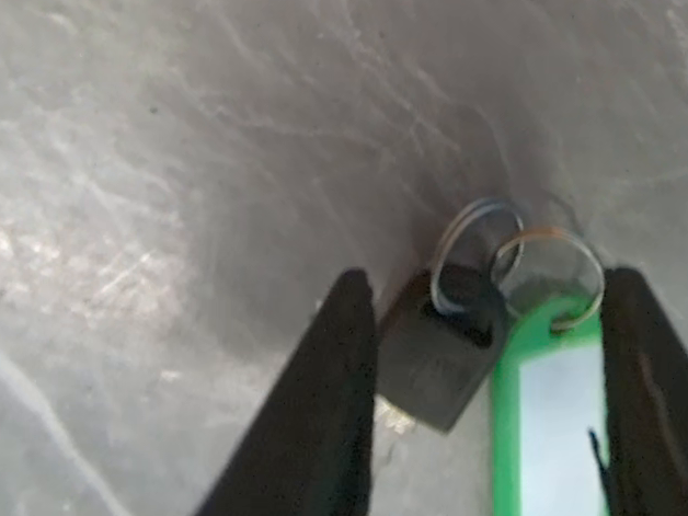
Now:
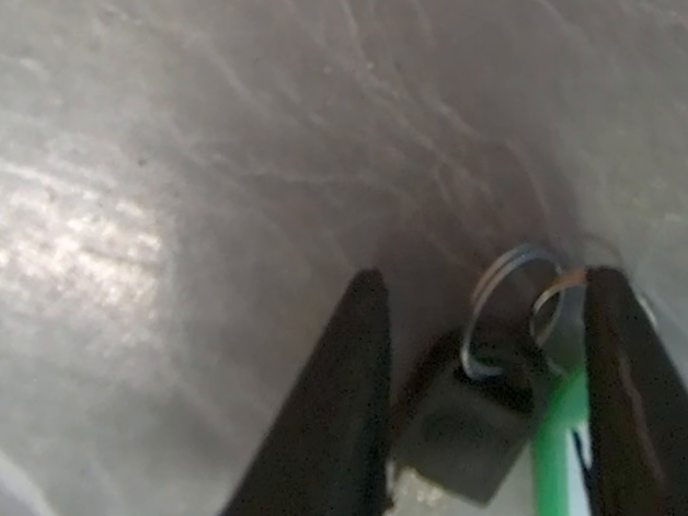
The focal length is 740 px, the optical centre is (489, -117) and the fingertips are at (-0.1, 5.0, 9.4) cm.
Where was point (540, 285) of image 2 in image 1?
[502, 236]
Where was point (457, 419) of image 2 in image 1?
[424, 349]
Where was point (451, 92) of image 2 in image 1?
[428, 60]
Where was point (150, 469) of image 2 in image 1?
[149, 388]
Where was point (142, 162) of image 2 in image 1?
[154, 111]
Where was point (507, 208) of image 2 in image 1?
[475, 166]
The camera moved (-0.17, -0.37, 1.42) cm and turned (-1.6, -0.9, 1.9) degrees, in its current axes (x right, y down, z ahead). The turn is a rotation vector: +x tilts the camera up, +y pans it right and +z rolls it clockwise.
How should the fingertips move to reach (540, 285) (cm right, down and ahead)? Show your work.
Match in image 1: (502, 236)
Lens distortion: small
Corrected for the turn = (502, 236) rotated by (1.6, 0.9, -1.9) degrees = (525, 210)
Disparity in y = 210 - 285 = -75 px
Pixels from centre = 210 - (-117) = 327 px
Depth = (focal length * move down - pixels from centre * move ahead) / disparity = (740 * (-0.37) - 327 * 1.42) / (-75) = (-273.8 - 464.34) / (-75) = -738.14 / (-75) = 9.8 cm
Right of the camera ~ 0.7 cm
Down from the camera ~ 5.0 cm
From the fingertips = (right, down, depth) - fingertips = (0.7, 5.0, 9.8) - (-0.1, 5.0, 9.4) = (0.8, 0.0, 0.4) cm
Would the fingertips close on that exact spot? yes
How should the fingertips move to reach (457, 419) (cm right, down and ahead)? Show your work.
Match in image 1: (424, 349)
Lens distortion: small
Corrected for the turn = (424, 349) rotated by (1.6, 0.9, -1.9) degrees = (452, 322)
Disparity in y = 322 - 419 = -97 px
Pixels from centre = 322 - (-117) = 439 px
Depth = (focal length * move down - pixels from centre * move ahead) / disparity = (740 * (-0.37) - 439 * 1.42) / (-97) = (-273.8 - 623.38) / (-97) = -897.18 / (-97) = 9.2 cm
Right of the camera ~ -0.4 cm
Down from the camera ~ 6.3 cm
From the fingertips = (right, down, depth) - fingertips = (-0.4, 6.3, 9.2) - (-0.1, 5.0, 9.4) = (-0.3, 1.3, -0.2) cm
Would the fingertips close on that exact spot? maybe
